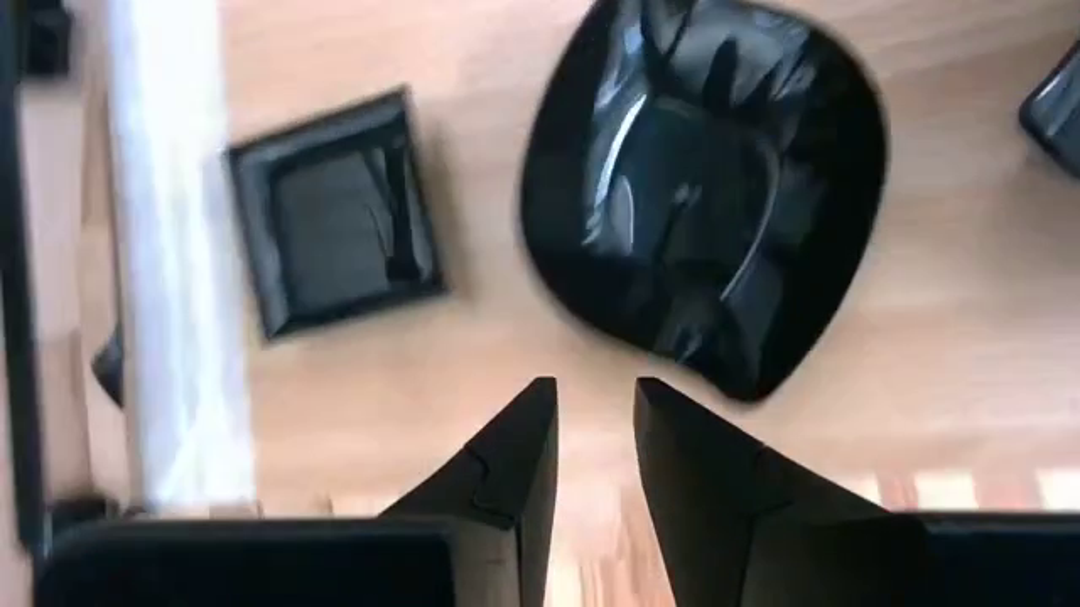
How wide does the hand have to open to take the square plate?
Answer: Best guess: 56 millimeters.
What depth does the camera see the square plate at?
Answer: Close to 167 millimeters.
